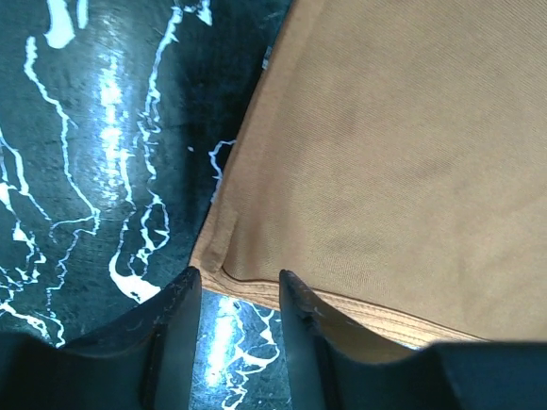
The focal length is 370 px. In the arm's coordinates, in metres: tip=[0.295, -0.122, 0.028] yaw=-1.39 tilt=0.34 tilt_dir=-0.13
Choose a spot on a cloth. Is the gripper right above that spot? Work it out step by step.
Cloth: pixel (387, 172)
Spot straight below the gripper: (237, 250)
Offset right in the image ≈ 0.062 m
Offset up in the image ≈ 0.038 m
Image right, in the arm's axes = (cos(yaw), sin(yaw)) = (cos(-1.39), sin(-1.39)) = (0.180, -0.984)
Image up, in the arm's axes = (-sin(yaw), cos(yaw)) = (0.984, 0.180)
Move = offset right * image right + offset up * image up = 0.062 * (0.180, -0.984) + 0.038 * (0.984, 0.180) = (0.049, -0.054) m
New position = tip + move = (0.295, -0.122) + (0.049, -0.054) = (0.344, -0.176) m
Distance to move = sqrt(0.049^2 + (-0.054)^2) = 0.073 m
Lined up (within 0.02 m)? 0.073 >= 0.02, so no
